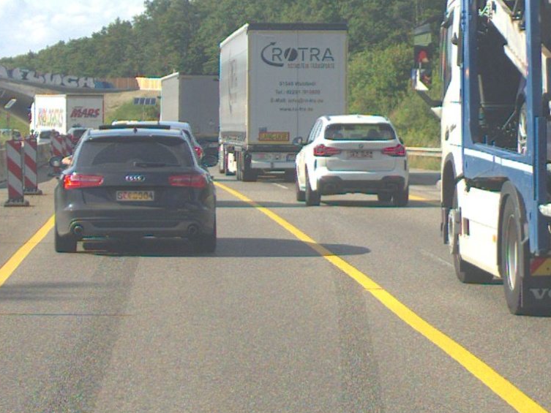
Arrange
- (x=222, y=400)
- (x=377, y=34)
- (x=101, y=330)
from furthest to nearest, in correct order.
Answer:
(x=377, y=34) > (x=101, y=330) > (x=222, y=400)

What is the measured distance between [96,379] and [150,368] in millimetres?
803

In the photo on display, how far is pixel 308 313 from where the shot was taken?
20.0 m

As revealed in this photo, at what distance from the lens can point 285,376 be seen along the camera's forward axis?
1507 centimetres

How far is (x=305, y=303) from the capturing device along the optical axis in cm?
2086

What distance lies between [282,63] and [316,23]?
132 cm

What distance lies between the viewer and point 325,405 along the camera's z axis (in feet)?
44.8

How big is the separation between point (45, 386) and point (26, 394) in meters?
0.40

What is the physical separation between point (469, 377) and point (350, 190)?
1206 inches

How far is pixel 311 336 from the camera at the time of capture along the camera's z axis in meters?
17.8

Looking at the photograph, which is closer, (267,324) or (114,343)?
(114,343)

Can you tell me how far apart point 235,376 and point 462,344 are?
2.68 m

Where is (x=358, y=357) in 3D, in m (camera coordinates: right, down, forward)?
(0.54, 0.97, 16.27)

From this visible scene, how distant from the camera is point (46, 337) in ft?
57.5

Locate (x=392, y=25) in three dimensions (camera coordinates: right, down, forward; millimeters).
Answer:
(2948, -4507, 63051)

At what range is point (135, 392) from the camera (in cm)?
1402

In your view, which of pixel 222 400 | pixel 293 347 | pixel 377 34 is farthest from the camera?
pixel 377 34

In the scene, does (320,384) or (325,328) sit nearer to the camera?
(320,384)

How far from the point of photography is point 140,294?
21.7m

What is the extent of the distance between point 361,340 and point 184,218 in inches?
403

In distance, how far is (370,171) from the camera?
45.1 meters

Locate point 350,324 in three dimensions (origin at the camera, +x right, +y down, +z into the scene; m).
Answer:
(0.56, 0.88, 18.86)

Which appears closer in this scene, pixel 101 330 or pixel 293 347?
pixel 293 347
